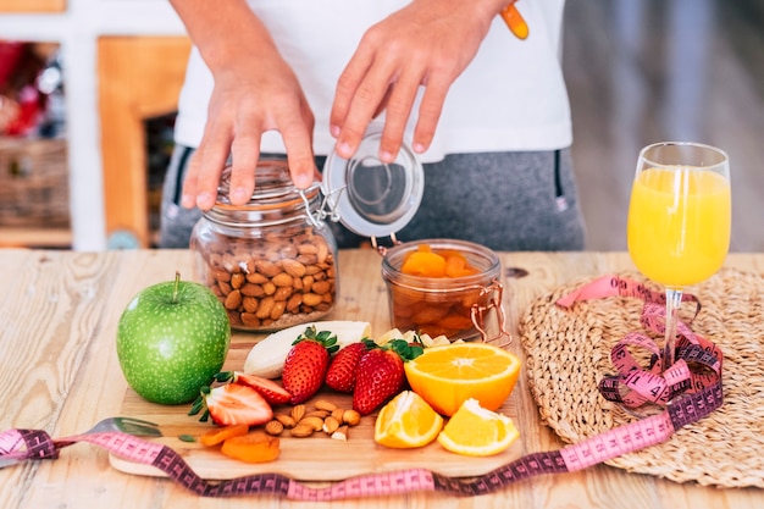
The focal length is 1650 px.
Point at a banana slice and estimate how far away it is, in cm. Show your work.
Location: (284, 338)
Edges: (244, 363), (369, 322)
Size in the image = √((369 - 244)² + (363 - 322)²) = 132 px
Physical size ≈ 9.7 cm
Distance = focal length · physical size / size in the image = 1650 · 9.7 / 132 = 121.2 cm
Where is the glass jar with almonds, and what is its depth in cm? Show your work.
Location: (267, 253)
Edges: (230, 167), (287, 326)
Size in the image = √((287 - 230)² + (326 - 167)²) = 169 px
Physical size ≈ 13.2 cm
Distance = focal length · physical size / size in the image = 1650 · 13.2 / 169 = 128.9 cm
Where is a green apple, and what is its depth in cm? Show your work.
Location: (172, 341)
Edges: (149, 400), (194, 283)
Size in the image = √((194 - 149)² + (400 - 283)²) = 125 px
Physical size ≈ 8.9 cm
Distance = focal length · physical size / size in the image = 1650 · 8.9 / 125 = 117.5 cm
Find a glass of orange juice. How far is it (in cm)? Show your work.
Location: (679, 220)
Edges: (664, 371), (686, 144)
Size in the image = √((686 - 664)² + (371 - 144)²) = 228 px
Physical size ≈ 16.1 cm
Distance = focal length · physical size / size in the image = 1650 · 16.1 / 228 = 116.5 cm
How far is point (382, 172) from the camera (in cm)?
137.1
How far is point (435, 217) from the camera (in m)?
1.52
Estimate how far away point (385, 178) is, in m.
1.37
